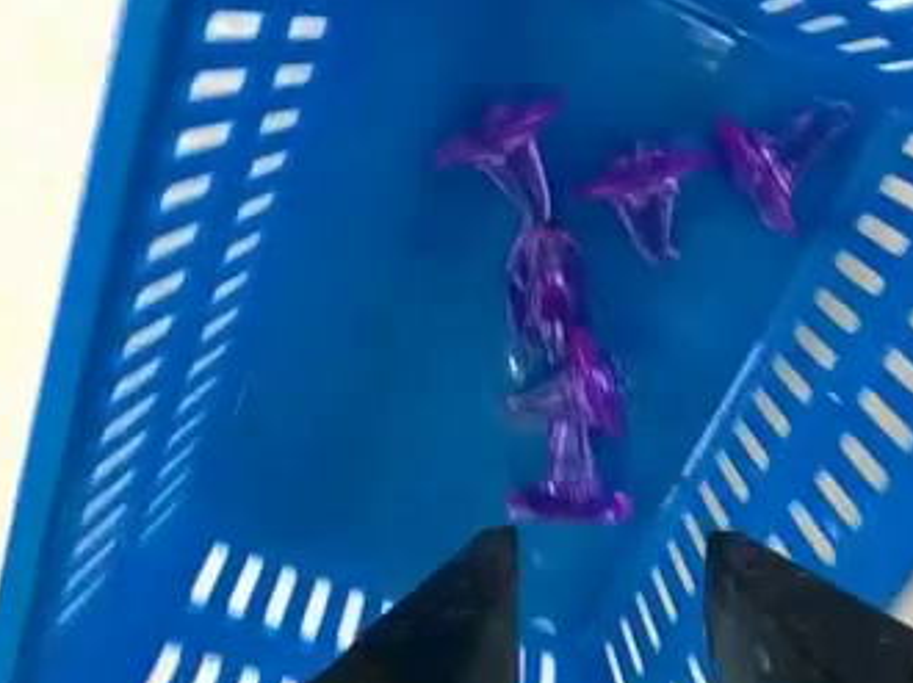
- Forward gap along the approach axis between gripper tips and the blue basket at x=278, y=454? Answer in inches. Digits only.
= 2.4
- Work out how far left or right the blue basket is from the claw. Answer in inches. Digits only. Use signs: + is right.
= -2.3
